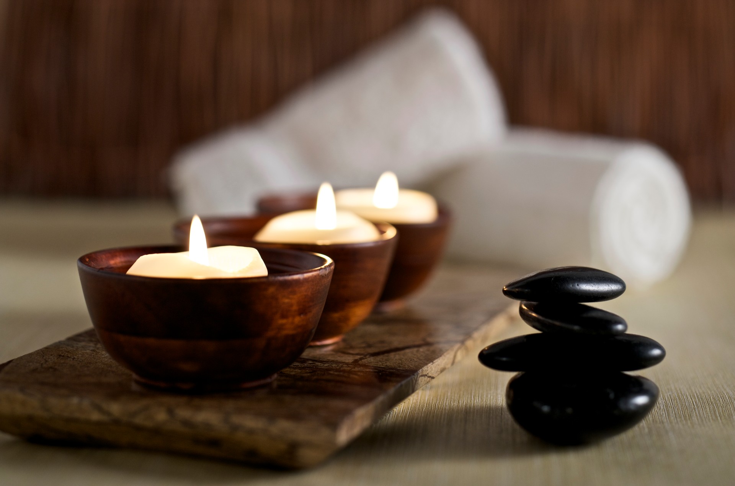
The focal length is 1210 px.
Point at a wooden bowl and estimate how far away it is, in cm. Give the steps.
Pixel: (205, 319)
Edges: (92, 319), (320, 316)
Size in the image = √((320 − 92)² + (319 − 316)²) = 228 px
Real size ≈ 8.3 cm
Distance = focal length × real size ÷ size in the image = 1210 × 8.3 ÷ 228 = 44.0 cm
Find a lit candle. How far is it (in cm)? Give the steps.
Pixel: (201, 260)
Edges: (133, 264), (261, 259)
Size in the image = √((261 − 133)² + (264 − 259)²) = 128 px
Real size ≈ 4.8 cm
Distance = focal length × real size ÷ size in the image = 1210 × 4.8 ÷ 128 = 45.4 cm
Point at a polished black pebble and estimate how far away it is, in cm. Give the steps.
Pixel: (573, 353)
Edges: (479, 356), (664, 351)
Size in the image = √((664 − 479)² + (356 − 351)²) = 185 px
Real size ≈ 7.0 cm
Distance = focal length × real size ÷ size in the image = 1210 × 7.0 ÷ 185 = 45.8 cm
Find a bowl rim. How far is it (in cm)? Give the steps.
Pixel: (198, 282)
Edges: (76, 264), (332, 266)
Size in the image = √((332 − 76)² + (266 − 264)²) = 256 px
Real size ≈ 9.4 cm
Distance = focal length × real size ÷ size in the image = 1210 × 9.4 ÷ 256 = 44.4 cm
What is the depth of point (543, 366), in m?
0.46
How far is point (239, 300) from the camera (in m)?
0.43
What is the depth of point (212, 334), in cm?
43.5
